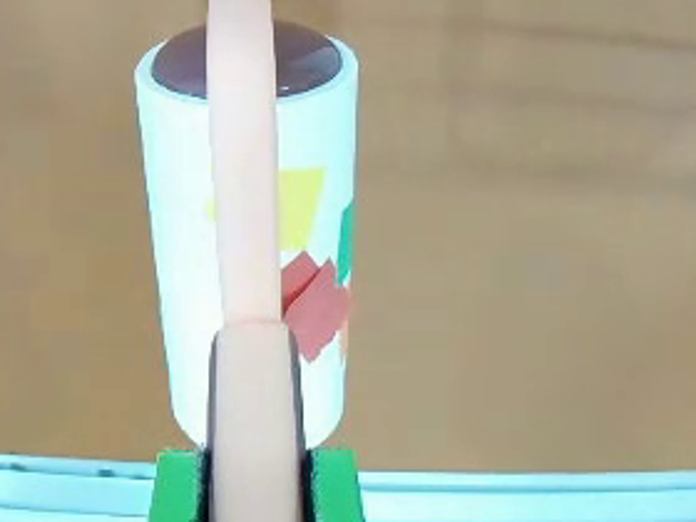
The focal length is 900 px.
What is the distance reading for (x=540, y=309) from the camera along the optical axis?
391 millimetres

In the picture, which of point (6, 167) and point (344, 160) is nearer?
point (344, 160)

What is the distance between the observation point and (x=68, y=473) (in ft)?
1.652

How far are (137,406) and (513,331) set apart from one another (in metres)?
0.169

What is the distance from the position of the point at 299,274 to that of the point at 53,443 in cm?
24.5

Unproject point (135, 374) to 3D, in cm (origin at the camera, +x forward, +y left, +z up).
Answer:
(38.0, 9.1, -4.9)

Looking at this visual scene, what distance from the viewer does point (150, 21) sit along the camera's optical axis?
322mm

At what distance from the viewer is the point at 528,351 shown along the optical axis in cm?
39.8

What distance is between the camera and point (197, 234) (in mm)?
188

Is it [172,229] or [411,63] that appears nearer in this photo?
[172,229]

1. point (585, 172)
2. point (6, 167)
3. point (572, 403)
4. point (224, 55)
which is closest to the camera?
point (224, 55)

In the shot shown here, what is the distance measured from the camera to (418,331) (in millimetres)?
388

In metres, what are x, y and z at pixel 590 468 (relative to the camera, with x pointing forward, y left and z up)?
(0.429, -0.121, -0.102)

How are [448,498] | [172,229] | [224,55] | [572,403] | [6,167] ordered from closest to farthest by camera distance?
[224,55] → [172,229] → [6,167] → [572,403] → [448,498]

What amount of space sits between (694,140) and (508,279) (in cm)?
10.1

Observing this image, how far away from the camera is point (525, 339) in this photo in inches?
15.59

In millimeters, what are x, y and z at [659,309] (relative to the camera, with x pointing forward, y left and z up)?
(398, -144, -22)

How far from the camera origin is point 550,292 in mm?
388

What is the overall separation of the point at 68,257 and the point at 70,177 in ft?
0.114

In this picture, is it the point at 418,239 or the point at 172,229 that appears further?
the point at 418,239

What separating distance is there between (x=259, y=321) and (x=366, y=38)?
19.0 cm

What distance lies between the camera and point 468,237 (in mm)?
372

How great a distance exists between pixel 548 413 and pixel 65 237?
0.760 feet
